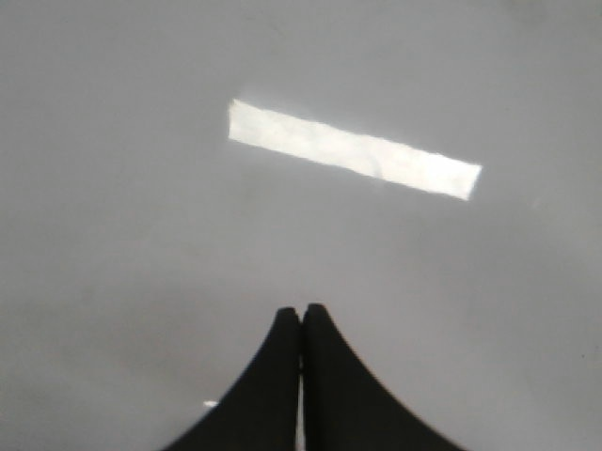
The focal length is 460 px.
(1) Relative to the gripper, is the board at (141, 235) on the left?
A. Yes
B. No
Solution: A. Yes
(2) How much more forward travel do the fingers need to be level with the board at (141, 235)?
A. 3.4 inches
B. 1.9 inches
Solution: A. 3.4 inches
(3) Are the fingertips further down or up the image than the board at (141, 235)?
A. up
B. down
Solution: B. down
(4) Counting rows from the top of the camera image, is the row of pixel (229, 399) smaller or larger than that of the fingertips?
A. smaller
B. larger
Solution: B. larger
